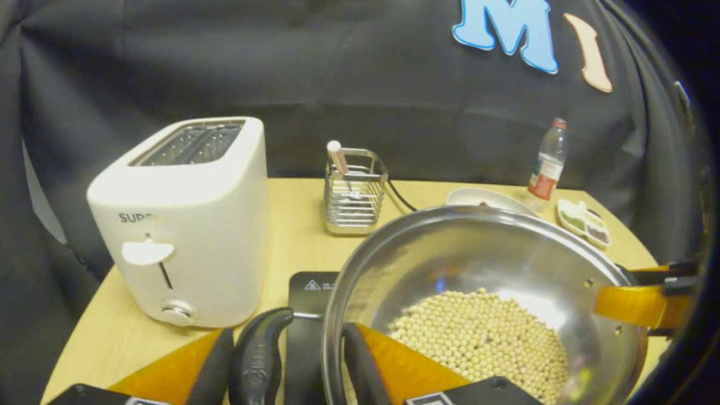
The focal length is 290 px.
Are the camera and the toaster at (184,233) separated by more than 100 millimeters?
Yes.
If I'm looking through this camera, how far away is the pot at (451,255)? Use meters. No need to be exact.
~0.25 meters.
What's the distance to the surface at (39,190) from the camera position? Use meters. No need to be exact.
~0.33 meters.
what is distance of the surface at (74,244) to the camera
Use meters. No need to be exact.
~0.45 meters.
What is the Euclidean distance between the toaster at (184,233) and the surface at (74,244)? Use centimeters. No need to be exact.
~69 centimeters.
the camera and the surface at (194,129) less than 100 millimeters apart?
No.
